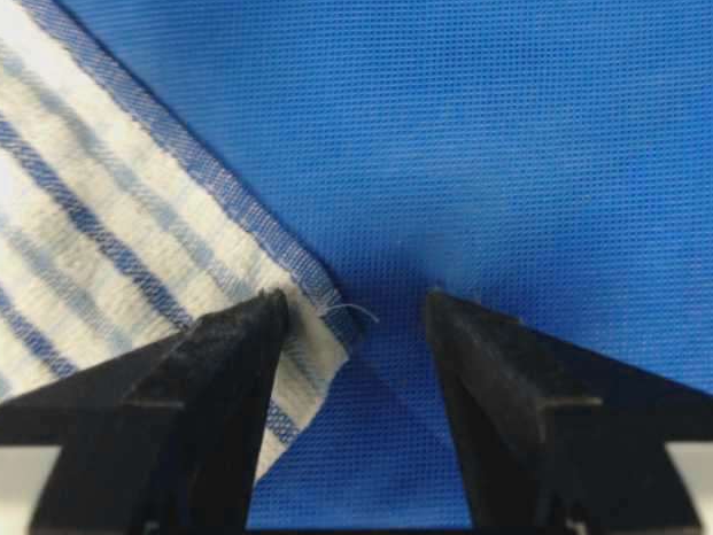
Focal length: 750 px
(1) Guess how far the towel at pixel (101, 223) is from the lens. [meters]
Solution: Approximately 0.169 meters
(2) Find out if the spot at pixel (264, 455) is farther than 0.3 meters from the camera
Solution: No
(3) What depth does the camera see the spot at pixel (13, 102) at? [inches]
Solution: Approximately 6.7 inches
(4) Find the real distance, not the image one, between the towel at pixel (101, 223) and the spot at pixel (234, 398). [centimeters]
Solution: Approximately 6.6 centimeters
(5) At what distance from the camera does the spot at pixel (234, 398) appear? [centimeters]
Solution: Approximately 12.6 centimeters
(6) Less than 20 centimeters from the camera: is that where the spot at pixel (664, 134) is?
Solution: Yes
